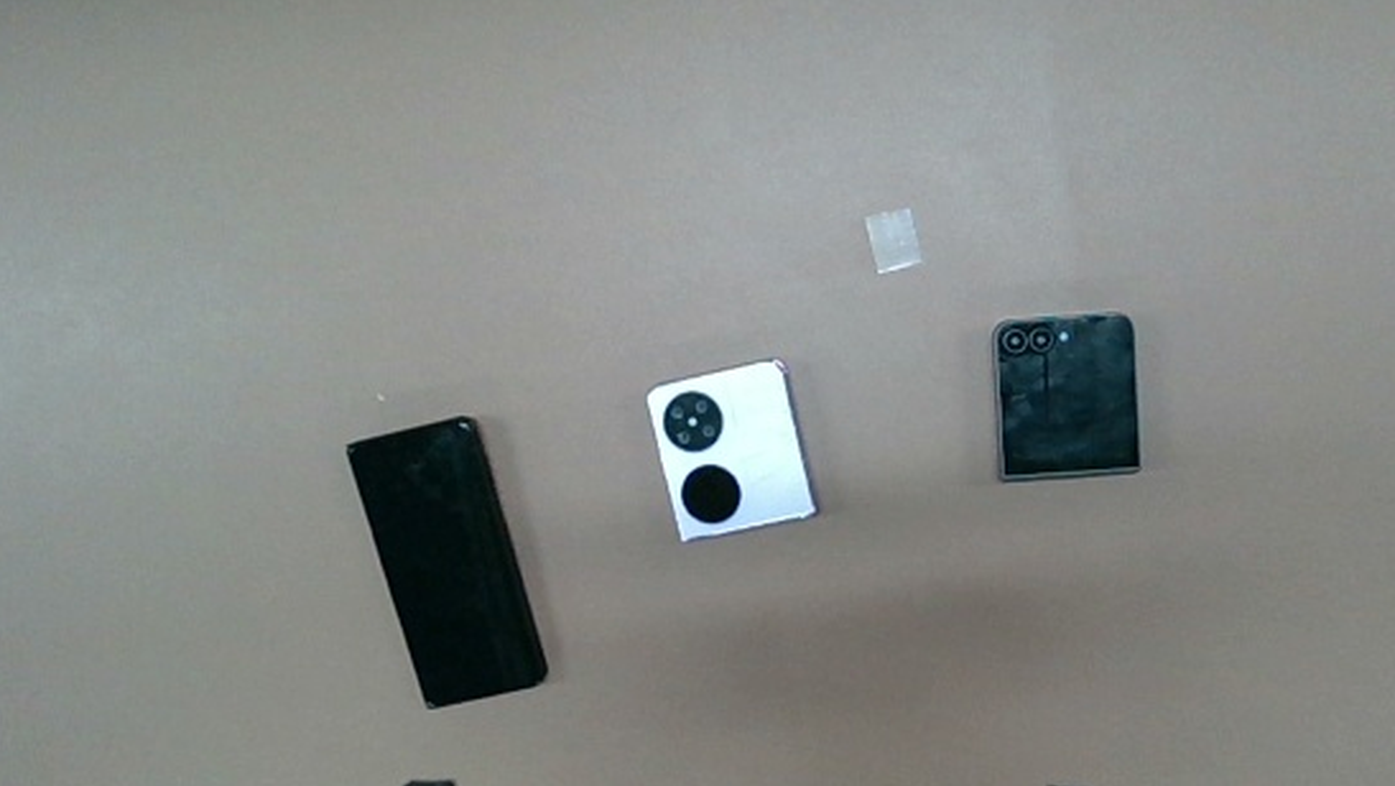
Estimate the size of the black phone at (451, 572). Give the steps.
Actual size ≈ 15.8 cm
Edge pixels: (410, 429), (487, 696)
Size in the image = √((487 - 410)² + (696 - 429)²) = 278 px
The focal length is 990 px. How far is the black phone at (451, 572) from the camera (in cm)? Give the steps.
Distance = focal length × actual size / size in the image = 990 × 15.8 / 278 = 56.3 cm
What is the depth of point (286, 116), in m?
0.533
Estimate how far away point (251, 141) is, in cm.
53.6
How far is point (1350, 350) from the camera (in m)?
0.514
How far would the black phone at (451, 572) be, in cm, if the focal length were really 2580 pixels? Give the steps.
Distance = focal length × actual size / size in the image = 2580 × 15.8 / 278 = 146.6 cm
